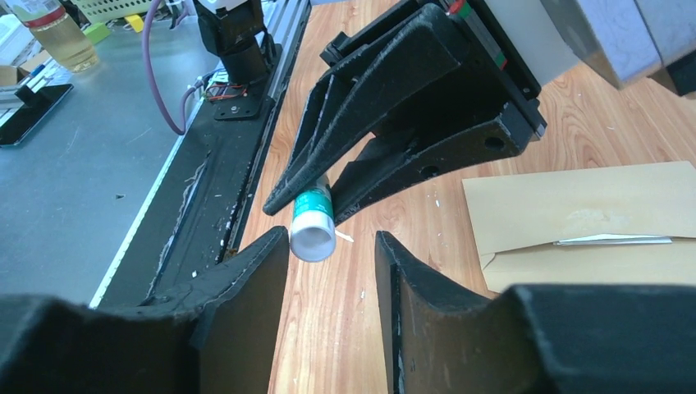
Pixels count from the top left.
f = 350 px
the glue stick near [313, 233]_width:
1.7 centimetres.
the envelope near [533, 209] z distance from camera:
34.4 centimetres.
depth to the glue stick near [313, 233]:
14.6 centimetres.
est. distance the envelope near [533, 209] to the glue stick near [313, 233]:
28.0 centimetres.
